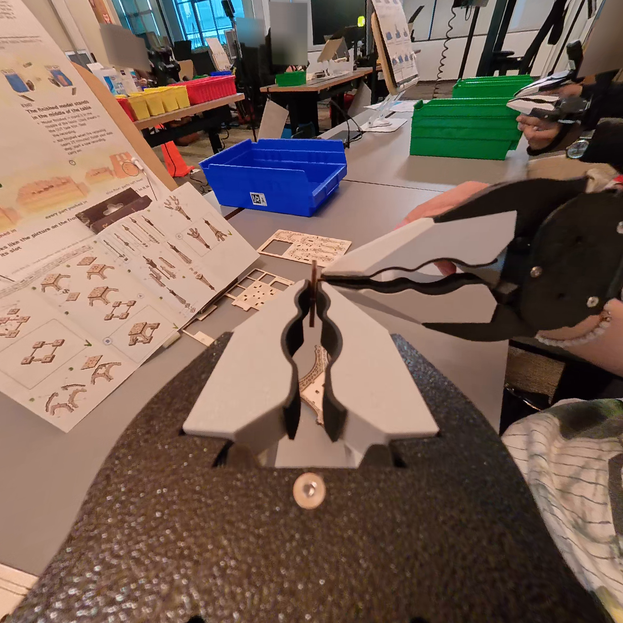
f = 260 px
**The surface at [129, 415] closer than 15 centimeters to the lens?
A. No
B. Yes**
A

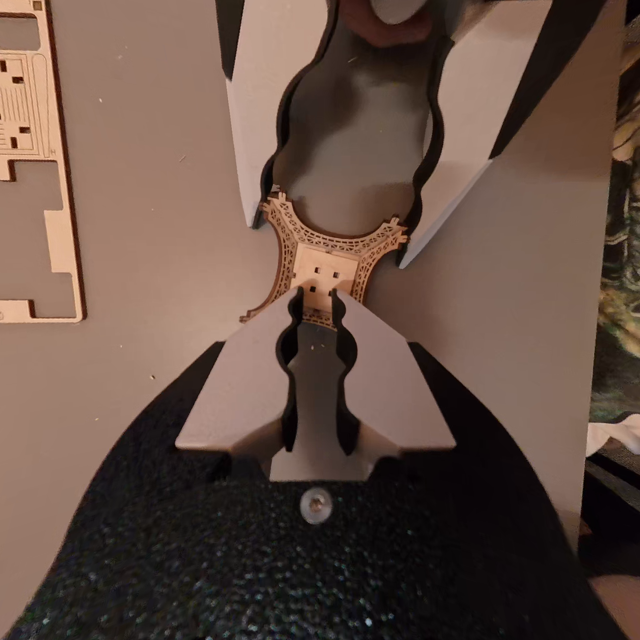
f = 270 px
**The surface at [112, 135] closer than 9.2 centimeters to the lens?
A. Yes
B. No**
B

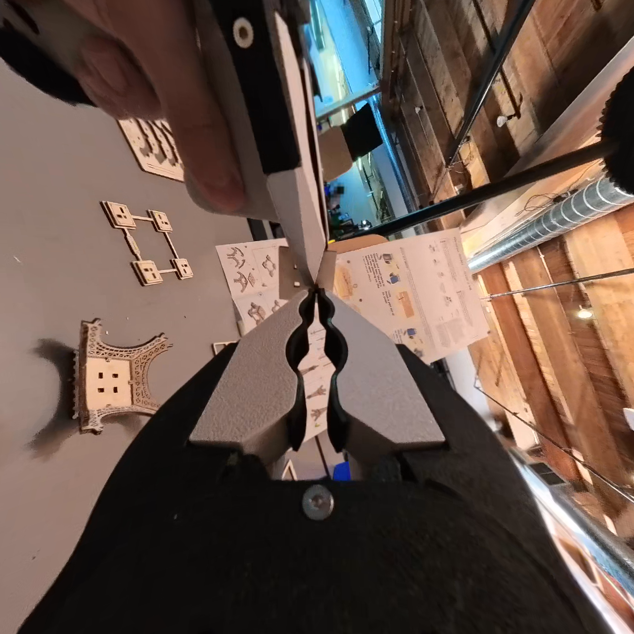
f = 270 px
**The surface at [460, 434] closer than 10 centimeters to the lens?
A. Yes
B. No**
A

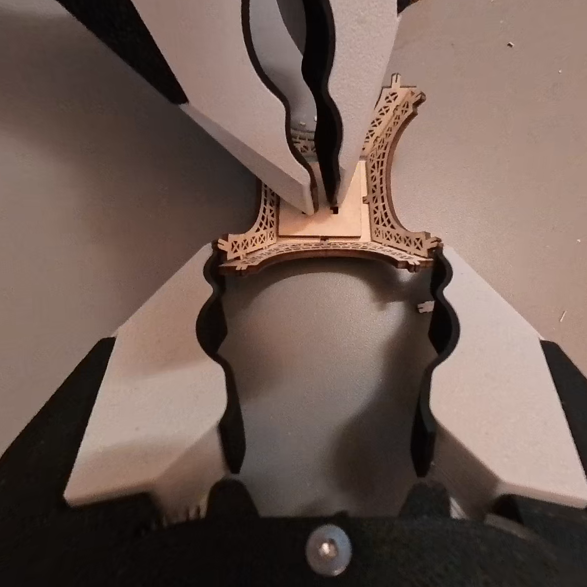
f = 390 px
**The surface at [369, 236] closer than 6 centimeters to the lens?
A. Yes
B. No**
B

